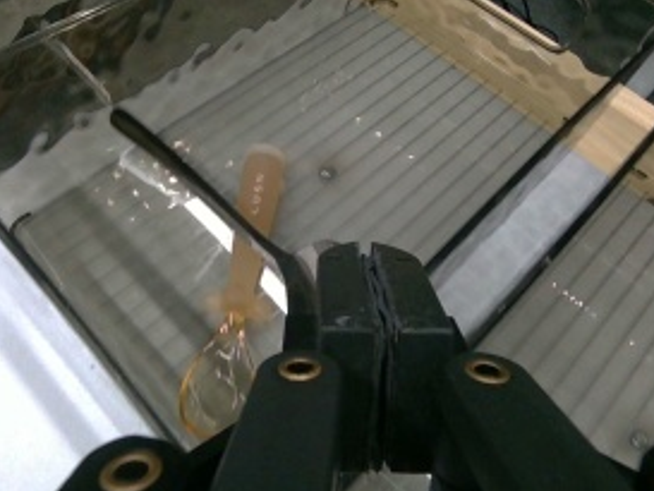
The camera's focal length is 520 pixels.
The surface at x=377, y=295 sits 8.8cm from the camera.
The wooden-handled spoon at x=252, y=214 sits 22.3cm from the camera.
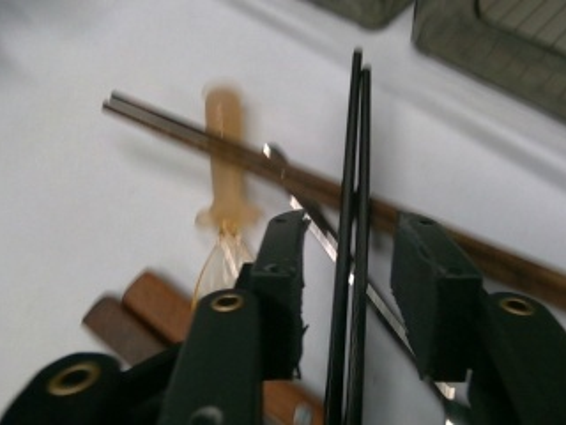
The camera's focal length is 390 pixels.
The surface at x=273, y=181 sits 16.4cm from the camera.
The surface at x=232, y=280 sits 15.9cm from the camera.
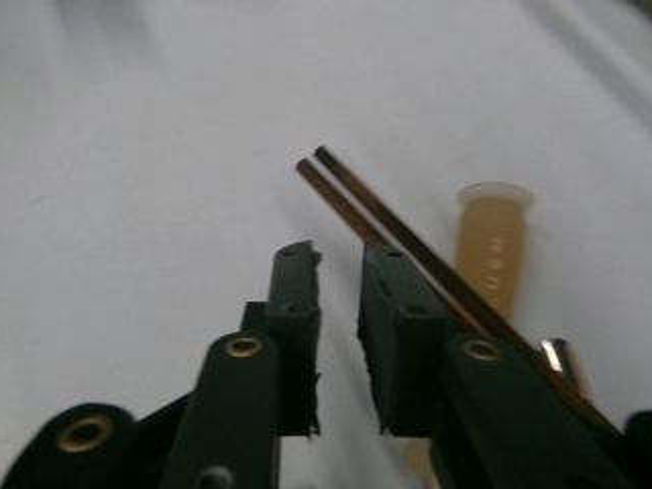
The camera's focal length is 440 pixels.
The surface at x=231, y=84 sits 17.9cm from the camera.
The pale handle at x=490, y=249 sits 12.2cm from the camera.
